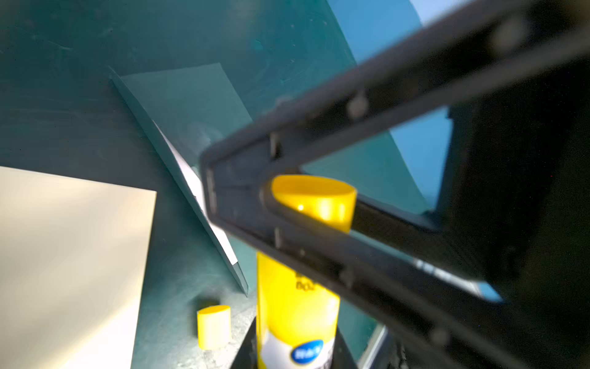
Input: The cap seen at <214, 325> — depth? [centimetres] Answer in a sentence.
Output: From the lens, the cap seen at <214, 325> is about 17 centimetres away.
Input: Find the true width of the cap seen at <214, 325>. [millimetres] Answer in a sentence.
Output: The cap seen at <214, 325> measures 26 millimetres across.
